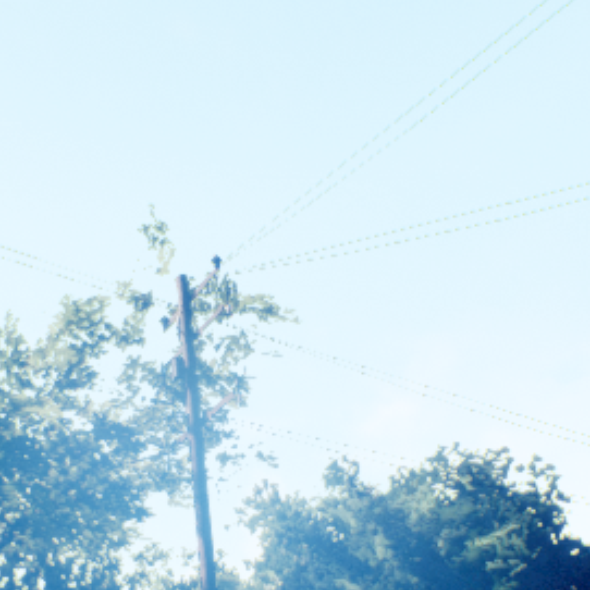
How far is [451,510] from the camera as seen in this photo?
75.4 metres

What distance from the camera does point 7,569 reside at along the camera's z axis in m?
7.48

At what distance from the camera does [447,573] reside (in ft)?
241

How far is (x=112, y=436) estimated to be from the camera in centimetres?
1235

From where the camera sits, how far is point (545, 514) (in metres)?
76.0

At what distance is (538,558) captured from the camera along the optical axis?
73462 mm

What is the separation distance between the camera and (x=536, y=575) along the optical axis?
7080 centimetres

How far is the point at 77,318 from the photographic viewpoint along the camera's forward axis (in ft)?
46.5
